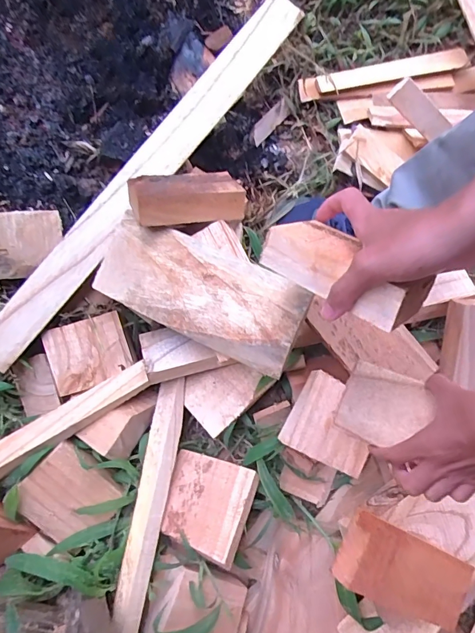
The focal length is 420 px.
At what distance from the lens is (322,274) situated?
0.368m

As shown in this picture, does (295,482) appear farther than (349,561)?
Yes

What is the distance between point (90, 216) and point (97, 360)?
0.655ft

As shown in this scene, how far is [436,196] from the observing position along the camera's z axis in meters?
0.485

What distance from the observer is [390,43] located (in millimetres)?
751

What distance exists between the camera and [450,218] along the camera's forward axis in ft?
0.949

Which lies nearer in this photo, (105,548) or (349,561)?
(349,561)

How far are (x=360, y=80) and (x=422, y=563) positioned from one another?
75.5cm

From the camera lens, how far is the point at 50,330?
57.5 cm

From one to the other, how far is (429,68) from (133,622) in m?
0.970

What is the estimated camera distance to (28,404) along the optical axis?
59.0cm

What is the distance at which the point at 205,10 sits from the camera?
691mm

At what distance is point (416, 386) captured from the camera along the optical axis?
489mm

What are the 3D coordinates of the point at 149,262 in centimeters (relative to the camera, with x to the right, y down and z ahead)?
(-11.4, -6.9, 53.8)

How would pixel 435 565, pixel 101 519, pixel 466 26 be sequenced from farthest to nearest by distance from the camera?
1. pixel 466 26
2. pixel 101 519
3. pixel 435 565

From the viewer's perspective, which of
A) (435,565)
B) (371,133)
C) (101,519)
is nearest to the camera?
(435,565)

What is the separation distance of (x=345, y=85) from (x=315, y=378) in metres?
0.522

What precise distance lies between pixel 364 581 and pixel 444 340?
379mm

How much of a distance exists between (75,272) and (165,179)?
17.7 cm

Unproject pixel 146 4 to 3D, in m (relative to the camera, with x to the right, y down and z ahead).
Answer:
(-0.145, -0.499, 0.668)

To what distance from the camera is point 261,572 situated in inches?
23.47

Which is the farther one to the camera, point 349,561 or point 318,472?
point 318,472

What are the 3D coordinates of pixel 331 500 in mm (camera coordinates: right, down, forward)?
(146, 286, 650)
